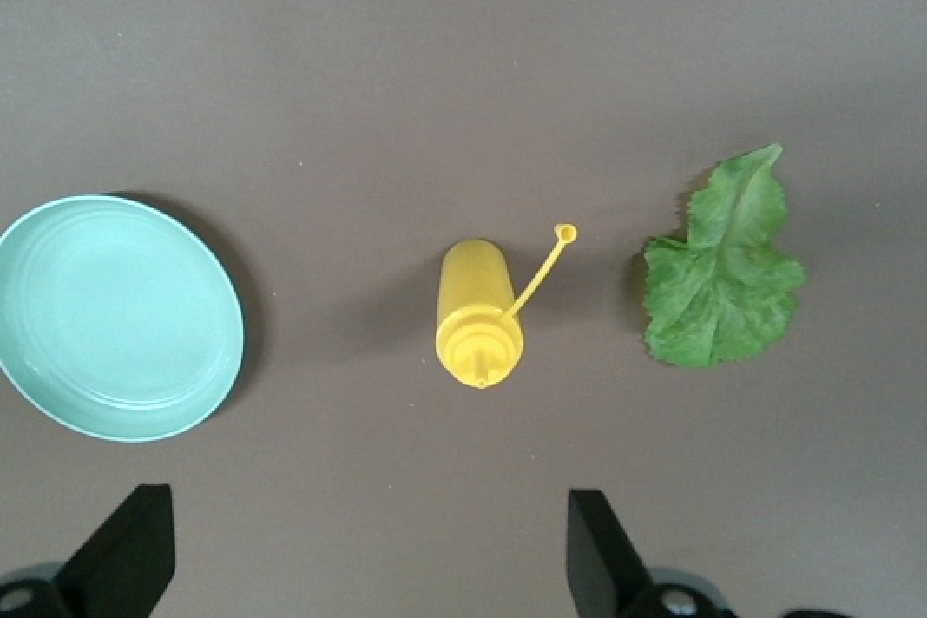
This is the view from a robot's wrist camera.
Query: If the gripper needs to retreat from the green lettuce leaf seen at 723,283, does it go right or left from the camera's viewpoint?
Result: left
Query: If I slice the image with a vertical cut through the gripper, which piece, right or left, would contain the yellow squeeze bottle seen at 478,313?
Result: right
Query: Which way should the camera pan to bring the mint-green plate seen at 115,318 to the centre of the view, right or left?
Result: left
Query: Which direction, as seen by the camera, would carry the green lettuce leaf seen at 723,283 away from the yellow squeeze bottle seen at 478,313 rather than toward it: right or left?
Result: right
